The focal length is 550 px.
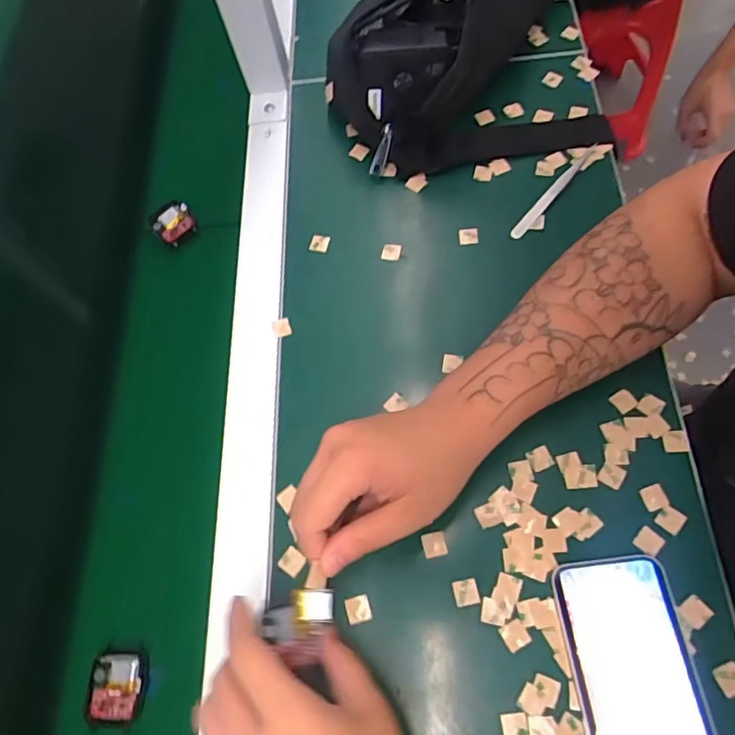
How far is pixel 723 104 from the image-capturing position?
1060 millimetres

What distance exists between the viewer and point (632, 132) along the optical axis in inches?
53.94

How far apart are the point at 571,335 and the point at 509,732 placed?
0.248 meters

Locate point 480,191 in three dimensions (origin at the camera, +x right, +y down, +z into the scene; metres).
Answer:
(0.103, -0.161, 0.504)

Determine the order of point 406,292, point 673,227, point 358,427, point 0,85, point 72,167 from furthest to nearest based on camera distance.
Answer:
point 72,167
point 0,85
point 406,292
point 673,227
point 358,427

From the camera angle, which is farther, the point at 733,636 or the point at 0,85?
the point at 0,85

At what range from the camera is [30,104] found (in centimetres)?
82.2

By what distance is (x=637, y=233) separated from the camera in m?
0.373

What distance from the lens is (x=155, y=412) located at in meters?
0.522

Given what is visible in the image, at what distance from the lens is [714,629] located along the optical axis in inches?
13.69

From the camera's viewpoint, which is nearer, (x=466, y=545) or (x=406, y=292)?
(x=466, y=545)

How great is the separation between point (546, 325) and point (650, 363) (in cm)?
11.2

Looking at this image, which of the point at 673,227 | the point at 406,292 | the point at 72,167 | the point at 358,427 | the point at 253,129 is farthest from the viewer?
the point at 72,167

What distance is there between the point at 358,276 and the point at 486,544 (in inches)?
9.74

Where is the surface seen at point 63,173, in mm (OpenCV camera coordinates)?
(-478, -306, 869)

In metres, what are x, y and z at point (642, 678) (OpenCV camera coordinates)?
(0.169, 0.191, 0.339)

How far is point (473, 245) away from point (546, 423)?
16.8 centimetres

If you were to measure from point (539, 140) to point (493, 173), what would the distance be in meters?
0.057

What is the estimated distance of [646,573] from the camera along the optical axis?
0.358m

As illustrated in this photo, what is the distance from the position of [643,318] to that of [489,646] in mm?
237

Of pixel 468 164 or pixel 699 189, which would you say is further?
pixel 468 164

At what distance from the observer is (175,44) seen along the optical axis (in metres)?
0.588

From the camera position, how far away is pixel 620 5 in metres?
1.067
